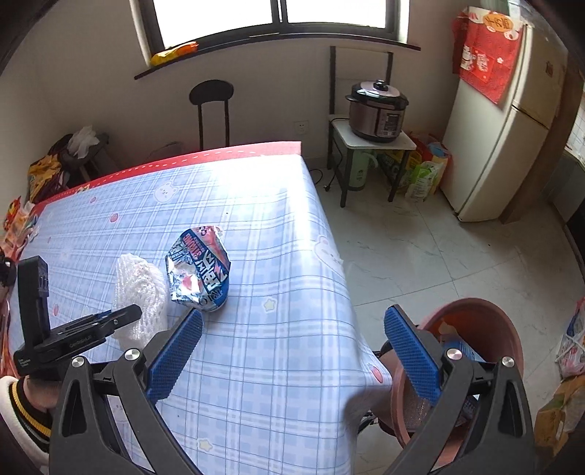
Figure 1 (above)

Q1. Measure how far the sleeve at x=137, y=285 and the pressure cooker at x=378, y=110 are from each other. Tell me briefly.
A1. Straight line: 102.3 centimeters.

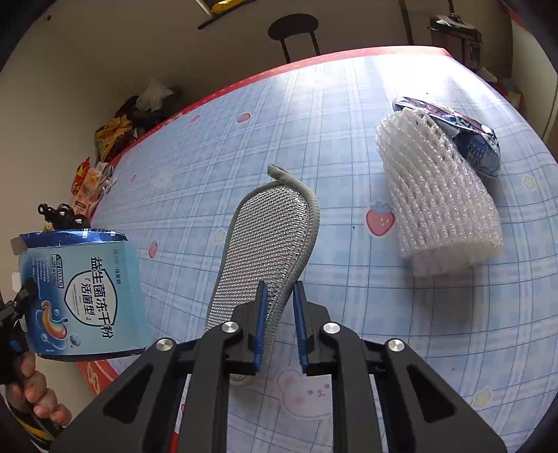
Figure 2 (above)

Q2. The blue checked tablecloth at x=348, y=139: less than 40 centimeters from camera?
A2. Yes

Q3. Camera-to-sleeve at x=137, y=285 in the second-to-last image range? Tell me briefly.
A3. Somewhere near 22.1 centimeters.

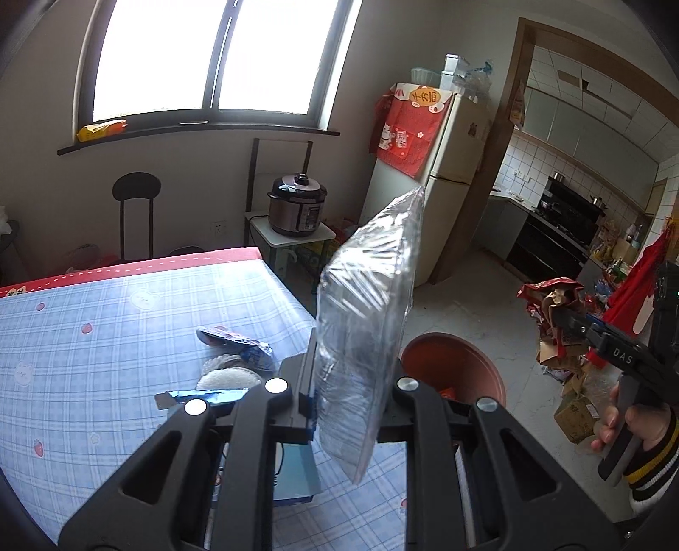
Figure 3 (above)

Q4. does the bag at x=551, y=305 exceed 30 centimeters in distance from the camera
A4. No

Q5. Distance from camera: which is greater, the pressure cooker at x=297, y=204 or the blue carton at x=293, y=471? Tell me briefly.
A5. The pressure cooker.

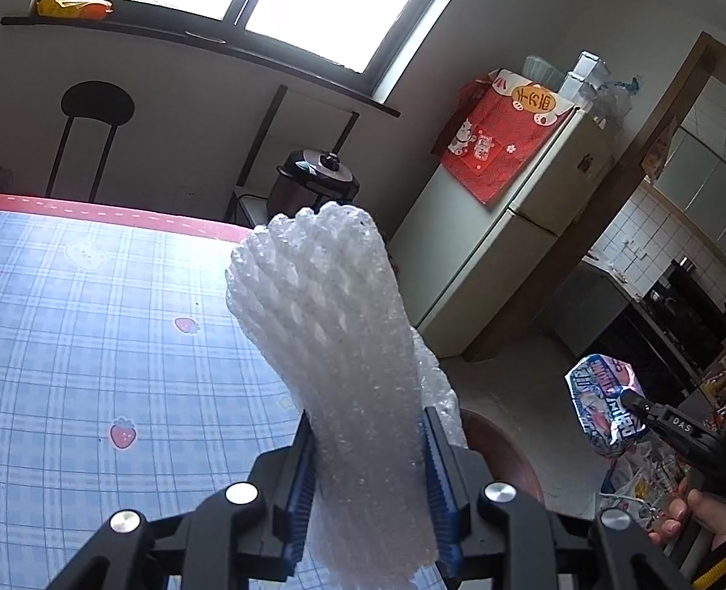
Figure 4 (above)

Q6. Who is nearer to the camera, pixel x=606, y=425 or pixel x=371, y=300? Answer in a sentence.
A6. That's pixel x=371, y=300.

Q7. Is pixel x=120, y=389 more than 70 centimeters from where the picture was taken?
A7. No

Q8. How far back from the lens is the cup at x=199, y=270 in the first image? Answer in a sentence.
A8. I'd estimate 23.9 centimeters.

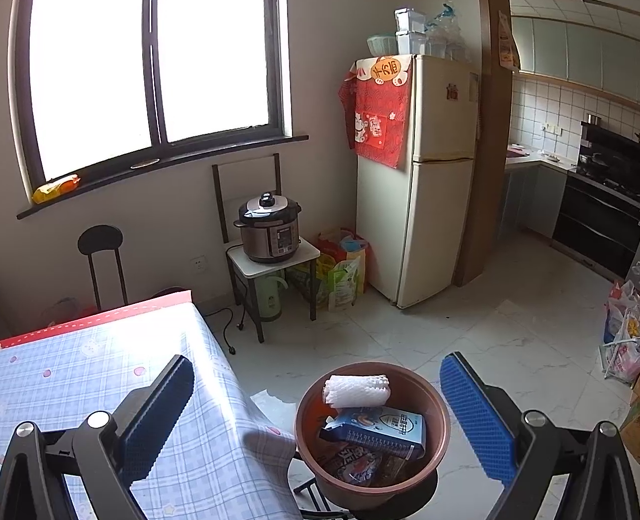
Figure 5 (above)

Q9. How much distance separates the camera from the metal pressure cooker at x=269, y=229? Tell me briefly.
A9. Approximately 130.0 centimeters.

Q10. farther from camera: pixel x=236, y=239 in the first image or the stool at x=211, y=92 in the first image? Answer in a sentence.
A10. The stool at x=211, y=92 in the first image is more distant.

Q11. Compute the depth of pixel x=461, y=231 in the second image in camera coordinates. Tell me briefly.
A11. Approximately 9.1 centimeters.

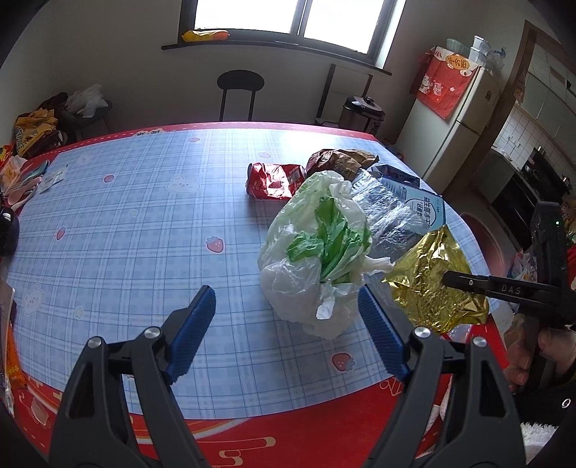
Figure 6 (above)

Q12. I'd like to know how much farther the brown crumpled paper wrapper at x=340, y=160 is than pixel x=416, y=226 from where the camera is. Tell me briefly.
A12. Close to 7.4 centimeters.

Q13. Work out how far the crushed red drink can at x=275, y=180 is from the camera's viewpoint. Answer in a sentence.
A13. The depth is 36.7 centimeters.

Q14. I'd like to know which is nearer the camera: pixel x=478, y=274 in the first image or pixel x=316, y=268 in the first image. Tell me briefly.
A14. Going with pixel x=316, y=268 in the first image.

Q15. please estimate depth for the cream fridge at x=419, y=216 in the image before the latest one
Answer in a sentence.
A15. It's roughly 144.9 centimeters from the lens.

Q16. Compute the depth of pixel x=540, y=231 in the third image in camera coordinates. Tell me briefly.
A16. About 234.4 centimeters.

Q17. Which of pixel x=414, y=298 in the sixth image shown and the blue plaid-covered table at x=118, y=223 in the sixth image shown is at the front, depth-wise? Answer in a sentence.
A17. Pixel x=414, y=298 in the sixth image shown is closer to the camera.

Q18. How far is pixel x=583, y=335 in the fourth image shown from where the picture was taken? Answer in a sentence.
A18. The camera is 293.3 centimeters from pixel x=583, y=335 in the fourth image shown.

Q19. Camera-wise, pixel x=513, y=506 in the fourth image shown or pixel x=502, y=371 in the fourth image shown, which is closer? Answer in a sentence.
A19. Pixel x=513, y=506 in the fourth image shown is nearer.

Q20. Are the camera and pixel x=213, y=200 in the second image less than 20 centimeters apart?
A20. No

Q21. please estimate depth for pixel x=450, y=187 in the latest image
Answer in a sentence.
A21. It's about 173.1 centimeters away.

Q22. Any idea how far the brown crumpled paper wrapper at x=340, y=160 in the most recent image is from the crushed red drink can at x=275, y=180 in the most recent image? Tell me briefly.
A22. approx 12.2 centimeters

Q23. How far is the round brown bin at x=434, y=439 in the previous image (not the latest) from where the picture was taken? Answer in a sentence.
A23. Its depth is about 43.6 centimeters.

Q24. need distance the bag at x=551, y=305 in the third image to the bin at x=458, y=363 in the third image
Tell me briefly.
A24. 40.5 centimeters

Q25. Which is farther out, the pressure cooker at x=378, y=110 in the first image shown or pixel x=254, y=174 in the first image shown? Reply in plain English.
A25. Probably the pressure cooker at x=378, y=110 in the first image shown.

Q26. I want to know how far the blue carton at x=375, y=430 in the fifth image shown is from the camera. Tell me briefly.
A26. About 43.1 centimeters.

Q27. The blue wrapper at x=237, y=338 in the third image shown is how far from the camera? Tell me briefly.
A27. 31.6 centimeters from the camera.

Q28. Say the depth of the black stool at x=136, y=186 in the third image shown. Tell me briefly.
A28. About 79.6 centimeters.

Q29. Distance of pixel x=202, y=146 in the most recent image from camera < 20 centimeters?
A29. No

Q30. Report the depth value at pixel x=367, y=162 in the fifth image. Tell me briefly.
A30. Close to 160.8 centimeters.

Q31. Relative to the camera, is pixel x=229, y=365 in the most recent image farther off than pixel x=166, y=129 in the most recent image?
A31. No

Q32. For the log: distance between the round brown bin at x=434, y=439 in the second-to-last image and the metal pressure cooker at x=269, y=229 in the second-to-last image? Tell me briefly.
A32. Around 105.7 centimeters, point to point.

